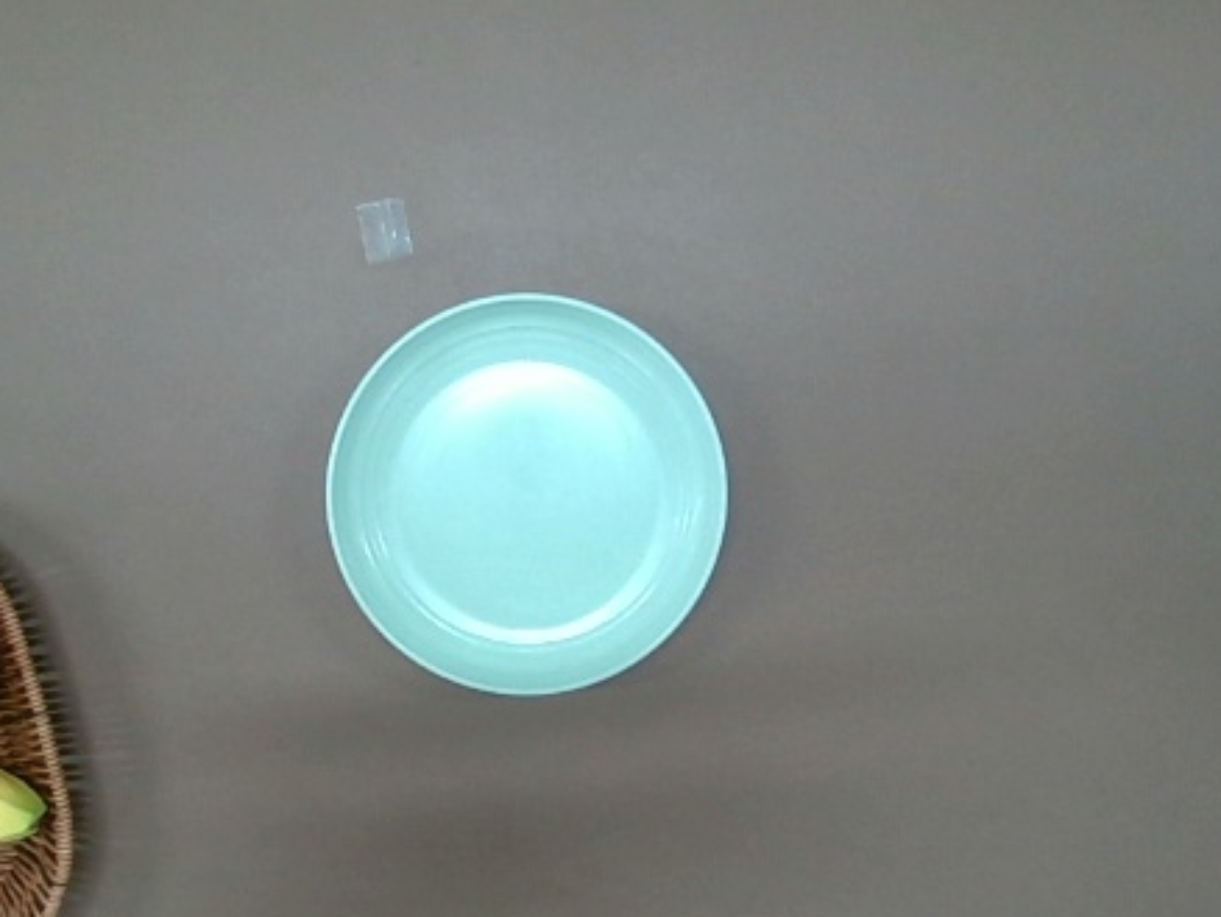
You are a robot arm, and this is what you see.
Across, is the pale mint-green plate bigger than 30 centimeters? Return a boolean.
False
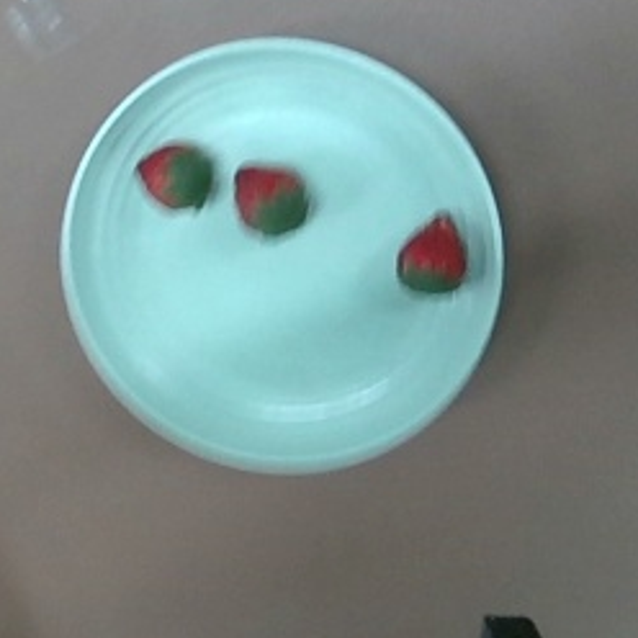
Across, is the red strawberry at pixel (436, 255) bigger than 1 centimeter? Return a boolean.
True
